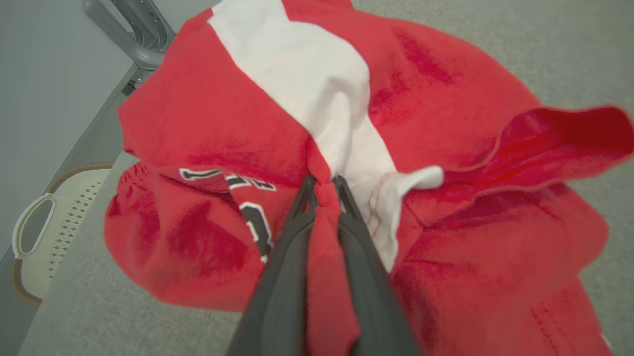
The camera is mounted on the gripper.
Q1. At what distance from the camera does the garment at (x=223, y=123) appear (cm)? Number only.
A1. 9.9

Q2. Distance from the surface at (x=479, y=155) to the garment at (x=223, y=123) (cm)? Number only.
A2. 10.4

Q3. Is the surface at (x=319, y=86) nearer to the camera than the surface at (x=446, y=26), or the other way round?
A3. surface at (x=319, y=86)

